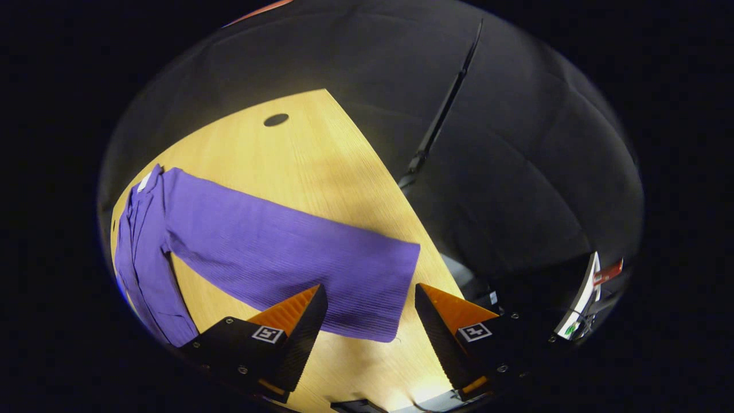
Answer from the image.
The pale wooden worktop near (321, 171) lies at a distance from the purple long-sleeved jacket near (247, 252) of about 14.6 cm.
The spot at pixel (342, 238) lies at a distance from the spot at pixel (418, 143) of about 59.5 cm.
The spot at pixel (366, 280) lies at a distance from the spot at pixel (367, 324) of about 5.0 cm.
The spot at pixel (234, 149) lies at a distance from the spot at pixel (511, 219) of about 77.7 cm.
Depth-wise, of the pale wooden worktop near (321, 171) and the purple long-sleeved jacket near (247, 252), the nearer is the purple long-sleeved jacket.
